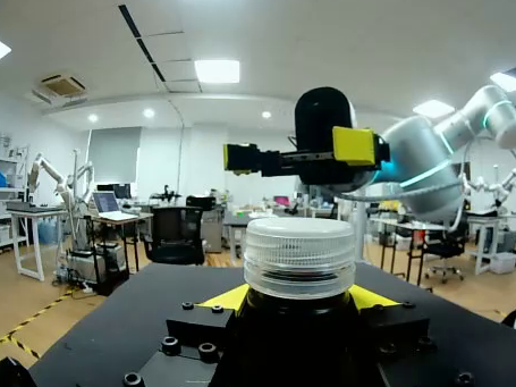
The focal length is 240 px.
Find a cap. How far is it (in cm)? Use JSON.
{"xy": [298, 258], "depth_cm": 7.8}
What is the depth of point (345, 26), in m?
1.812
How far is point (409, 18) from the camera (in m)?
1.528
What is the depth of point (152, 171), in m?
4.218
